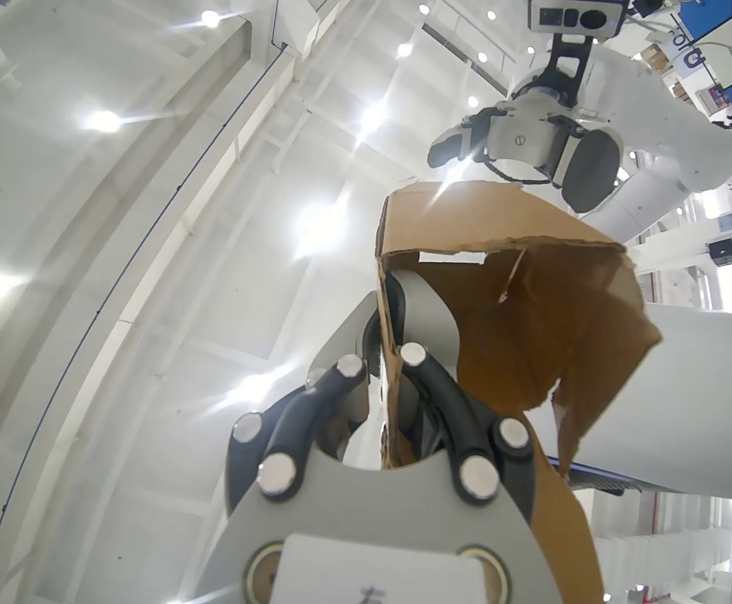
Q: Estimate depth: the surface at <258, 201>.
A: Close to 13.8 ft.
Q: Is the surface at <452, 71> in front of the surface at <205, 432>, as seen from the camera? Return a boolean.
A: false
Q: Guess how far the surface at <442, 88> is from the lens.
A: It's 15.7 ft away.
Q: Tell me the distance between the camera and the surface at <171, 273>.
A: Approximately 12.9 ft.
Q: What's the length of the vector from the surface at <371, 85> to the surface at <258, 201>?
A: Around 9.0 ft.
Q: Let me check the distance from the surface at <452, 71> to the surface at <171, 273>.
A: ~19.1 ft
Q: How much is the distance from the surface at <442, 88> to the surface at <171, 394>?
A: 22.1 ft or so.
